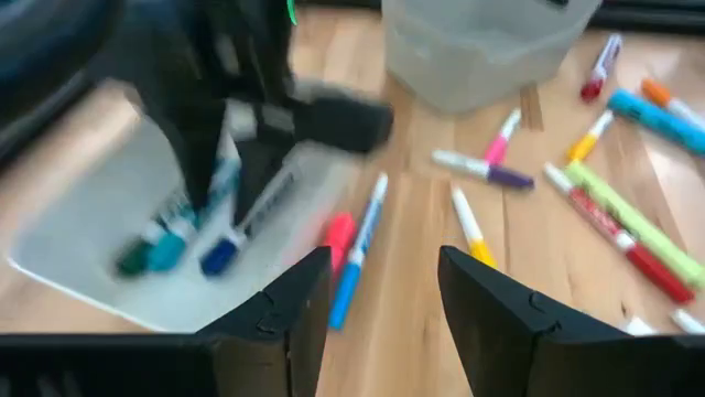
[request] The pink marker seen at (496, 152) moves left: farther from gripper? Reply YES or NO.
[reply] NO
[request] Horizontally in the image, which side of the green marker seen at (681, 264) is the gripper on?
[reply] left
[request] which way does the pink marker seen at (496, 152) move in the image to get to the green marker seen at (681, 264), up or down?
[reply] down
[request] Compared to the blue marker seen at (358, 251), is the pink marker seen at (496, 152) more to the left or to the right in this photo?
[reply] right
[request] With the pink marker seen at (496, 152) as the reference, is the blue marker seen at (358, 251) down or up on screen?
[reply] down
